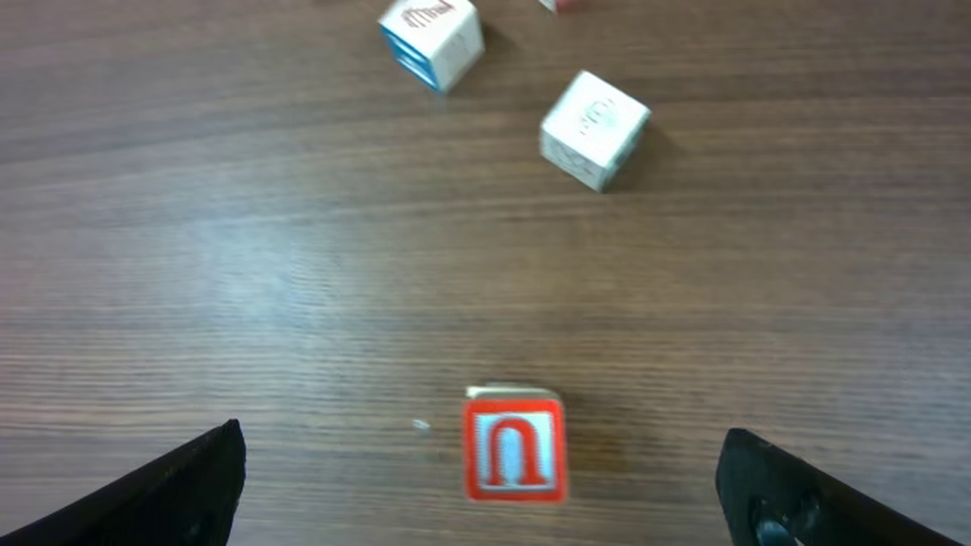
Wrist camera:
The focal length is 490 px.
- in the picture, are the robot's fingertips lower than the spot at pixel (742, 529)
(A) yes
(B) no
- B
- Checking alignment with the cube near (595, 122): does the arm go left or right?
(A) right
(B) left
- A
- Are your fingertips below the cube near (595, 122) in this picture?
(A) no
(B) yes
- B
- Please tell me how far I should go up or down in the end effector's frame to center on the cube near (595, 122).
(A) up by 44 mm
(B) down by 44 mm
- A
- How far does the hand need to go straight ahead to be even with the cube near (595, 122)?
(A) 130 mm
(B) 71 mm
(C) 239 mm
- A
